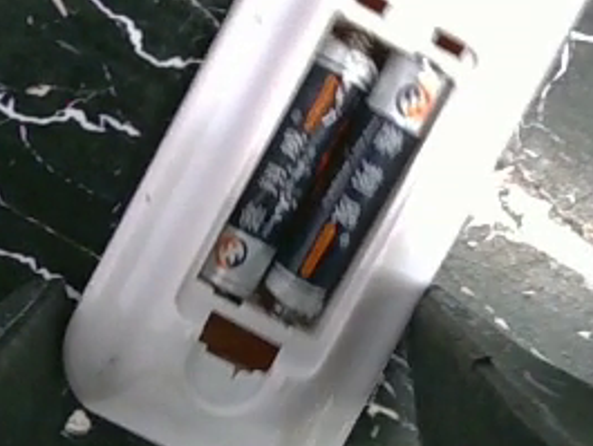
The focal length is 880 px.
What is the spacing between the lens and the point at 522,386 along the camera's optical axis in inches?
3.99

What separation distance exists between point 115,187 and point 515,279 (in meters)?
0.073

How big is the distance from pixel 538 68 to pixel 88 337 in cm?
8.2

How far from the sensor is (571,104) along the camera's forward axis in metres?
0.157

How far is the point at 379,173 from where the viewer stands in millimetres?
136

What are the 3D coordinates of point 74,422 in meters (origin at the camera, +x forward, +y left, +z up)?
(0.154, 0.040, -0.035)

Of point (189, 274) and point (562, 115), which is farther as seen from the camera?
point (562, 115)

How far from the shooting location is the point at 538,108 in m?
0.156

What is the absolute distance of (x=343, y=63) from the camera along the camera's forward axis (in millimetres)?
133

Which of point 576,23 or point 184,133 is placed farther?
point 576,23

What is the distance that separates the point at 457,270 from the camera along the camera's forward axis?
0.520 feet

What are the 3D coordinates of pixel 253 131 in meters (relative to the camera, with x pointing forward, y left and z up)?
(0.134, 0.007, 0.014)

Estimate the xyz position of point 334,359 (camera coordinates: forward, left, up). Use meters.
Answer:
(0.141, -0.006, -0.022)

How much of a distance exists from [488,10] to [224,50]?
0.041 m

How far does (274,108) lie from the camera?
13.3cm

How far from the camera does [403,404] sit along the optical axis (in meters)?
0.161

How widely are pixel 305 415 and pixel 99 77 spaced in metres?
0.066

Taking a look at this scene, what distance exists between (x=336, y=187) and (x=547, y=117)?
1.80 inches

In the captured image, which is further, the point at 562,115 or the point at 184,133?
the point at 562,115

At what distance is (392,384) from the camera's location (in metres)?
0.160
